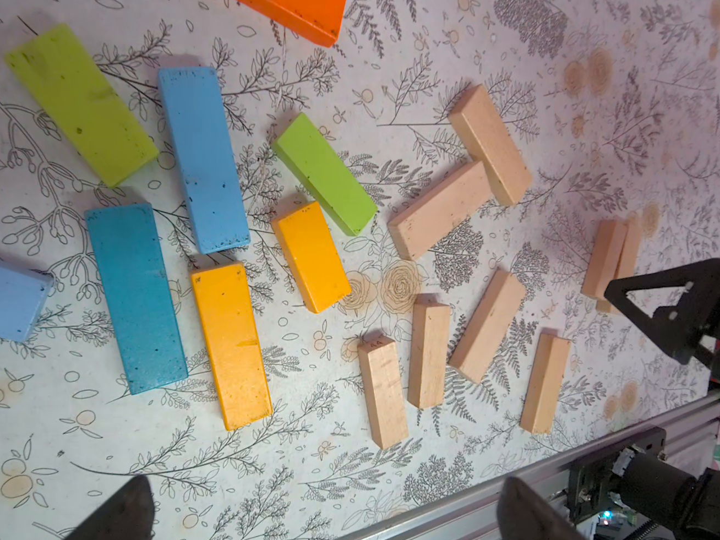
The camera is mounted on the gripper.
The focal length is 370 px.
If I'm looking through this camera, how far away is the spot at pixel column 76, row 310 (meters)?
0.175
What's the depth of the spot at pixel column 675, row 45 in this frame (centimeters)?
43.1
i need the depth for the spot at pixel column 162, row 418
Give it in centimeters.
20.1
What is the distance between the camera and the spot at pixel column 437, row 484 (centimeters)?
32.4
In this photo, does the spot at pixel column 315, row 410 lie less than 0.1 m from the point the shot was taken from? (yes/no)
No
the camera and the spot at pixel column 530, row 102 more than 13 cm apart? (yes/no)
Yes
